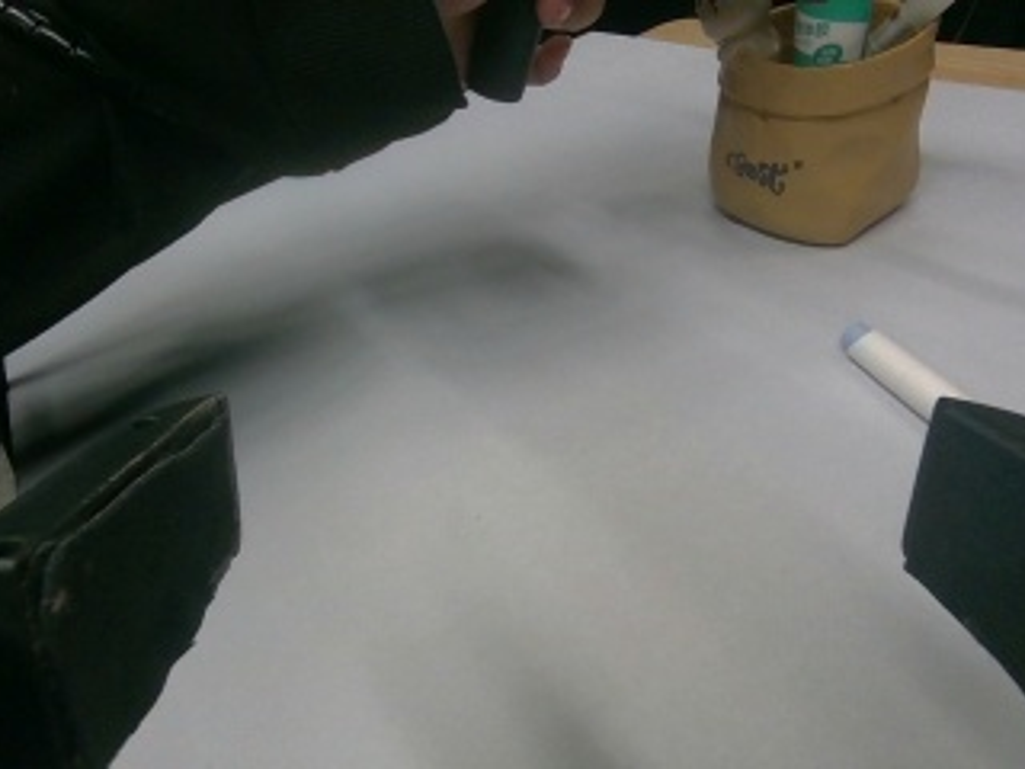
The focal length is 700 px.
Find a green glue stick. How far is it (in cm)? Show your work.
Position in the image: (840, 40)
Edge pixels: (795, 33), (866, 33)
Size in the image = 866 - 795 = 71 px
True size ≈ 2.5 cm
Depth = focal length × true size / size in the image = 700 × 2.5 / 71 = 24.6 cm
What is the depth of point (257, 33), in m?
0.22
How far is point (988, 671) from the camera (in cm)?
16.0
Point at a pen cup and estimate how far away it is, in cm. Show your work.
Position in the image: (818, 123)
Edge pixels: (718, 114), (918, 141)
Size in the image = √((918 - 718)² + (141 - 114)²) = 202 px
True size ≈ 7.8 cm
Depth = focal length × true size / size in the image = 700 × 7.8 / 202 = 27.0 cm
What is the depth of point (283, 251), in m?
0.42
